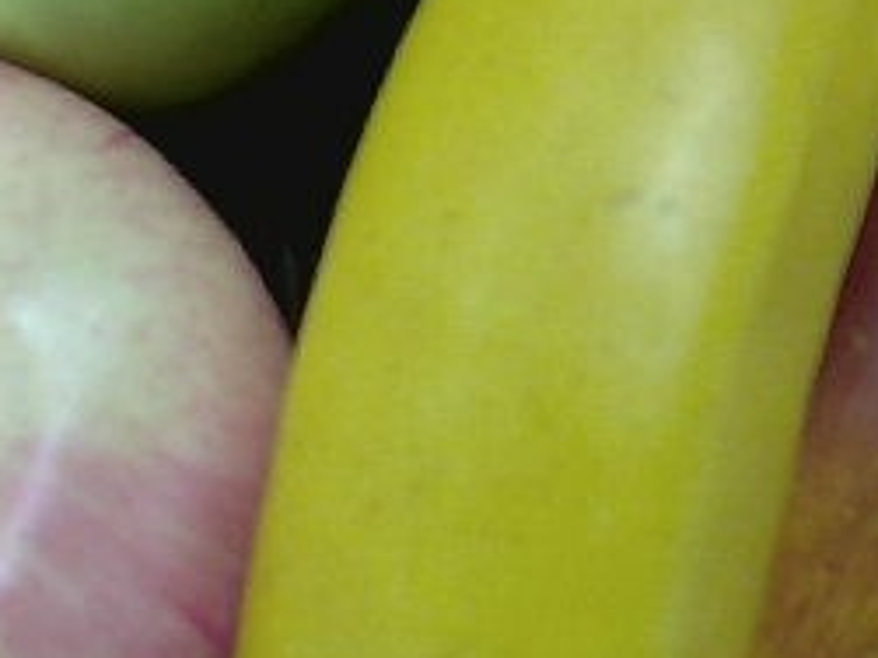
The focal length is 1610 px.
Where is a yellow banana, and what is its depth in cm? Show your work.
Position in the image: (620, 148)
Endpoints: (302, 336), (787, 486)
Size in the image = √((787 - 302)² + (486 - 336)²) = 508 px
Physical size ≈ 3.8 cm
Depth = focal length · physical size / size in the image = 1610 · 3.8 / 508 = 12.0 cm
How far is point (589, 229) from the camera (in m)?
0.12
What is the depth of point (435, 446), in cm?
11.8
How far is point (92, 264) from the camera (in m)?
0.13
